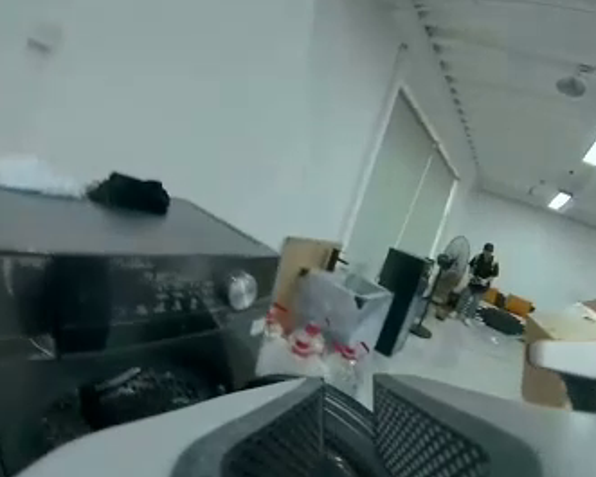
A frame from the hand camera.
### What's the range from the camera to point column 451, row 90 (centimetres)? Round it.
251 centimetres

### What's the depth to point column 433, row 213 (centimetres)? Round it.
421 centimetres

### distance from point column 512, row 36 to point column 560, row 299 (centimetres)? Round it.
512 centimetres

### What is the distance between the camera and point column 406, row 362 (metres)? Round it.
2.44 metres

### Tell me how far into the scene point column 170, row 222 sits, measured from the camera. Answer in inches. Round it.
22 inches

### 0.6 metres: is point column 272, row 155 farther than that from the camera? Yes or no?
Yes

